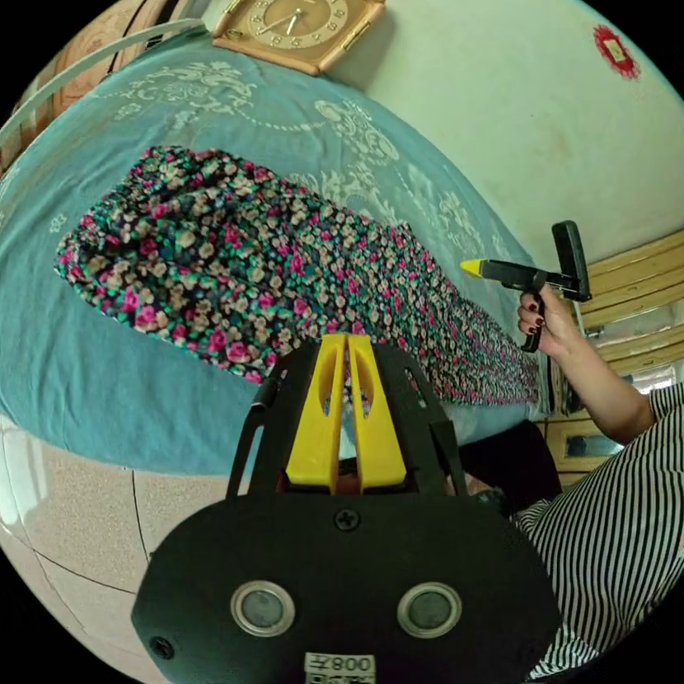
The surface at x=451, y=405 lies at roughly 0.402 m from the camera.
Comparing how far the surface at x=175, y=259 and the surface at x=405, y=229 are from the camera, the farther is the surface at x=405, y=229.
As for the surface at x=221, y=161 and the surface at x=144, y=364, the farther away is the surface at x=221, y=161.
